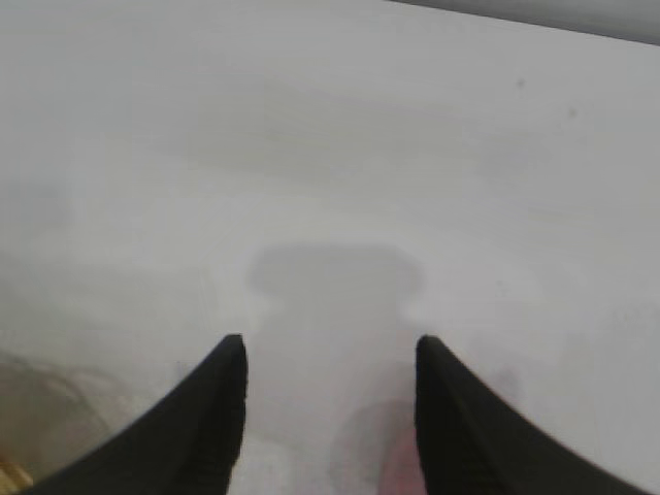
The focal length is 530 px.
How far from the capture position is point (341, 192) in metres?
0.27

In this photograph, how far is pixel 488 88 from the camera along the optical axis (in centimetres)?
30.6

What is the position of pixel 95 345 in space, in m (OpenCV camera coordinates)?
(-0.116, 0.054, 0.261)

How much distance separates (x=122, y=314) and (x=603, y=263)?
23.5cm

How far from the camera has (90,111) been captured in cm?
29.2

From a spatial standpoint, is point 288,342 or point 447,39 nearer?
point 288,342

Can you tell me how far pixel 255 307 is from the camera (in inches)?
10.18

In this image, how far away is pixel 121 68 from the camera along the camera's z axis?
30.3 cm

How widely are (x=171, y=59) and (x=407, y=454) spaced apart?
0.812ft

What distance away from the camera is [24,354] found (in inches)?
10.32

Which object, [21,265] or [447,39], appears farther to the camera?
[447,39]

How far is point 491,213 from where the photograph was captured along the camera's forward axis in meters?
0.27

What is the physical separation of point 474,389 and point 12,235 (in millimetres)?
262

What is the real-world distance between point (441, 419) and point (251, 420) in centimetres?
16.9

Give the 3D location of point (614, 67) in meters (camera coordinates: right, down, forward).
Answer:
(0.165, -0.099, 0.314)

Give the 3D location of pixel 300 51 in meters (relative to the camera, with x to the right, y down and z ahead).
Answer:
(-0.019, -0.110, 0.314)

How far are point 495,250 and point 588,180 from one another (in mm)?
65

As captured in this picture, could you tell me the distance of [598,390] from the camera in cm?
24.3

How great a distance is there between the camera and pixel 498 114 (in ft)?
0.97
